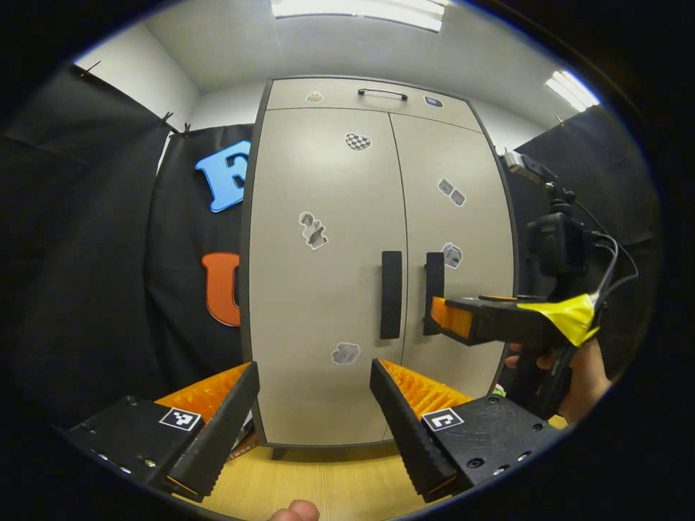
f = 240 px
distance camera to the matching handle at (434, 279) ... 13 in
